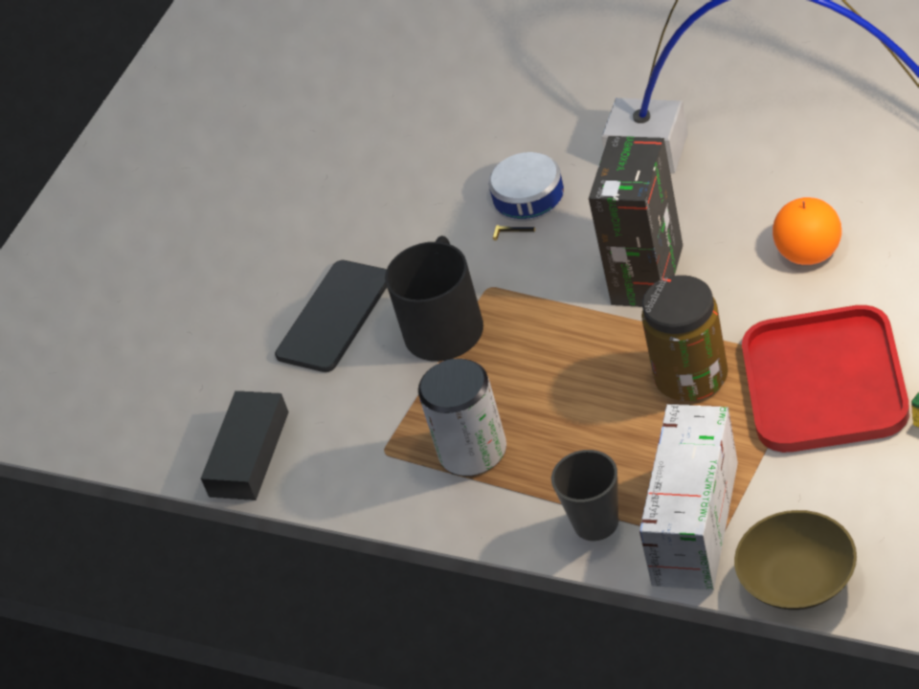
distance from camera to the cup @ <588, 493>? Roughly is fine.
About 2.3 m.
distance from camera to point <482, 388>? Roughly is fine.
About 2.3 m.
distance from camera to the tray @ <824, 378>? Roughly is fine.
About 2.3 m.
distance from camera to the box @ <635, 217>? Roughly is fine.
About 2.4 m.
